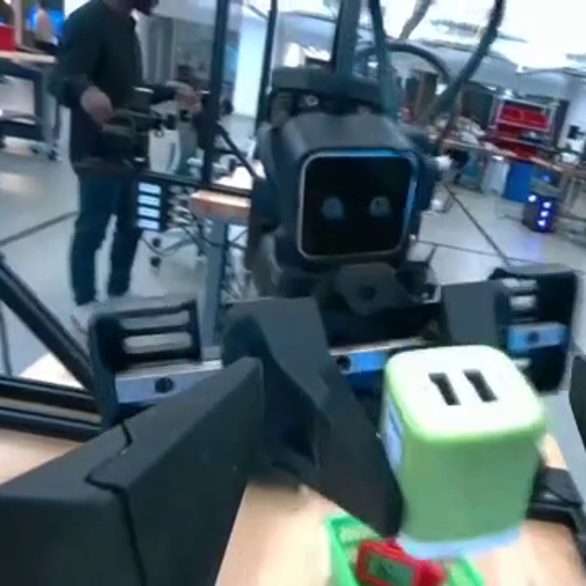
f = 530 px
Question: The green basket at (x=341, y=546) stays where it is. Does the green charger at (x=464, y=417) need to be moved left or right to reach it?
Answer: Left.

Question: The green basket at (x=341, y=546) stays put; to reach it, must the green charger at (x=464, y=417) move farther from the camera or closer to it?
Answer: Farther.

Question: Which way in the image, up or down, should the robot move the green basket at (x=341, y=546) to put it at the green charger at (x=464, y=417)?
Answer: Up.

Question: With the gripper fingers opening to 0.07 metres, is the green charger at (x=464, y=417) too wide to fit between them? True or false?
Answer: False.

